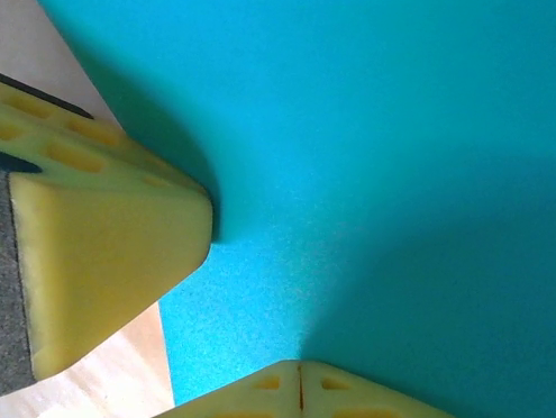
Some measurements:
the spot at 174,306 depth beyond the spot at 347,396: 4.0 cm
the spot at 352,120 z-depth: 6.8 cm
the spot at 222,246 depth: 9.5 cm
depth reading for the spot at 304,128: 7.4 cm
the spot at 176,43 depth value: 8.7 cm
